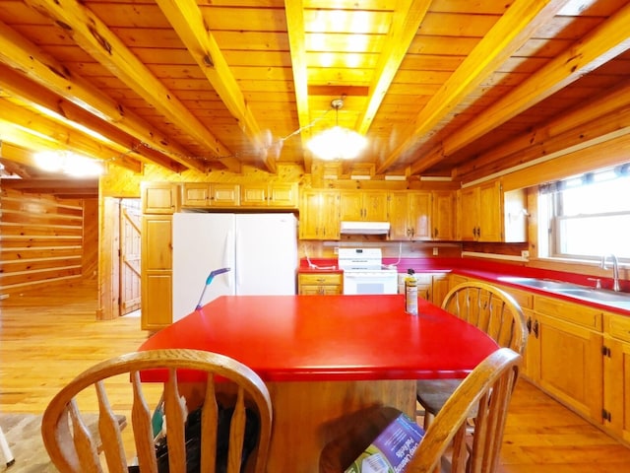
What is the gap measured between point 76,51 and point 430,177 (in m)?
4.06

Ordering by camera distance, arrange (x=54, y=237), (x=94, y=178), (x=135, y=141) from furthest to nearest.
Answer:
(x=54, y=237) → (x=94, y=178) → (x=135, y=141)

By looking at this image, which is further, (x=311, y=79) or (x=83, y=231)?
(x=83, y=231)

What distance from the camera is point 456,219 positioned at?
3.82 m

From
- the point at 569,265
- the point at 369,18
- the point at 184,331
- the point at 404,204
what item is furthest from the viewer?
the point at 404,204

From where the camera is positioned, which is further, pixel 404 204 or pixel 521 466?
pixel 404 204

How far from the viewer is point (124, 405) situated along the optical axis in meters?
2.05

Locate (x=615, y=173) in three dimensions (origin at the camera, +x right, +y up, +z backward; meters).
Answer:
(2.32, 0.48, -2.08)

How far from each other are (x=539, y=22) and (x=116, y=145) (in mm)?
3912

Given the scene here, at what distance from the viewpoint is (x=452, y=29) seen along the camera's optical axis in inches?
55.6

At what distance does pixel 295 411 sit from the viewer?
104 centimetres

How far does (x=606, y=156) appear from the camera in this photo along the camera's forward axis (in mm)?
2029

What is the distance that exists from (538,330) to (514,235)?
3.86 ft

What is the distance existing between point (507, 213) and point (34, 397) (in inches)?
185

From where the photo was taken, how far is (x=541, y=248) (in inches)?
110

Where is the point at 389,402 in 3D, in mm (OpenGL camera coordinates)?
(299, -668, -1084)

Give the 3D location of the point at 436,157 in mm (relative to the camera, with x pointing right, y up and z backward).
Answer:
(1407, 917, -3115)

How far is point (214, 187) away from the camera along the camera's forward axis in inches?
144

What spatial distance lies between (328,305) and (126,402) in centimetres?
186

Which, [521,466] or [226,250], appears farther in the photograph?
[226,250]

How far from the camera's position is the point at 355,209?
3.79m

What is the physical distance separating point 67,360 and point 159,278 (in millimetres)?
1175

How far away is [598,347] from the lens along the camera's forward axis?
67.7 inches
